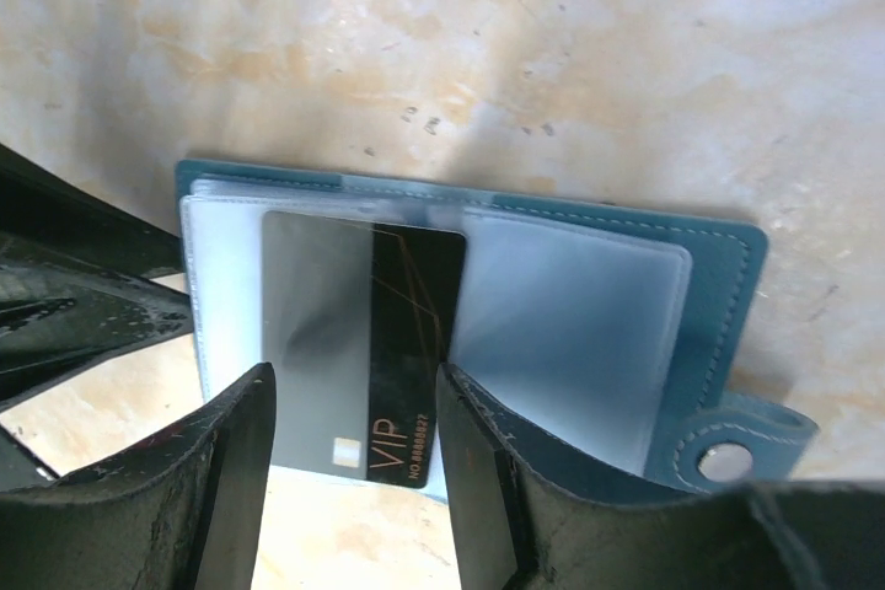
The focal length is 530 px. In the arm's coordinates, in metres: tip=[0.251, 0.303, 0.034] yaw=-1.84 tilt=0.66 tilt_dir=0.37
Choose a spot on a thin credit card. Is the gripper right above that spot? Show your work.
Thin credit card: pixel (360, 279)
Going straight down, the gripper lands at: (364, 363)
Error right in the image ≈ -0.001 m
Error up in the image ≈ 0.026 m
Image right, in the arm's axes = (cos(yaw), sin(yaw)) = (cos(-1.84), sin(-1.84)) = (-0.266, -0.964)
Image up, in the arm's axes = (-sin(yaw), cos(yaw)) = (0.964, -0.266)
Move = error right * image right + error up * image up = -0.001 * (-0.266, -0.964) + 0.026 * (0.964, -0.266) = (0.025, -0.006) m
New position = tip + move = (0.251, 0.303) + (0.025, -0.006) = (0.276, 0.297) m
Distance to move = sqrt(0.025^2 + (-0.006)^2) = 0.026 m
Lined up (within 0.02 m)? 0.026 >= 0.02, so no
